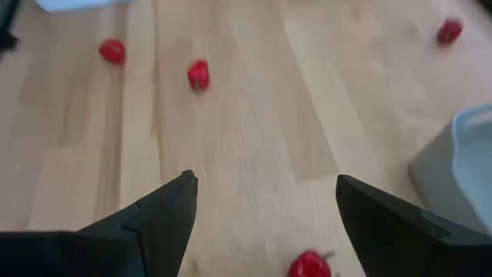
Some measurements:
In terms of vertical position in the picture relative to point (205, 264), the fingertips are further up.
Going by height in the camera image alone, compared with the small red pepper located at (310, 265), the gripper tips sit higher.
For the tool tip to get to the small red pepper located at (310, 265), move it 0.042 metres right, 0.116 metres down and 0.062 metres forward.
